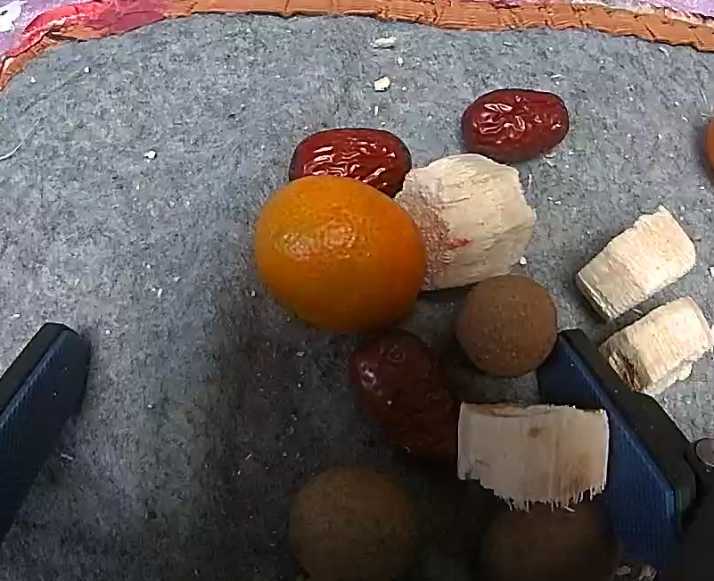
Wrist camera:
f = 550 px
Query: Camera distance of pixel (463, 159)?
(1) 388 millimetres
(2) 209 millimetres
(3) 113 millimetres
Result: (3)
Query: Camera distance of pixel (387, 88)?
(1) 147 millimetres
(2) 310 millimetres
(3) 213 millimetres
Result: (1)
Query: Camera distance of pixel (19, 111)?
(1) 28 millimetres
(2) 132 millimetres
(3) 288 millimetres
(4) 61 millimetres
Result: (2)
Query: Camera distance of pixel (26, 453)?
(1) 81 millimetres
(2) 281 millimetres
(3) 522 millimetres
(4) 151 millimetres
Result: (1)
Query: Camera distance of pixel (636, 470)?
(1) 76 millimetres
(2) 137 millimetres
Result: (1)
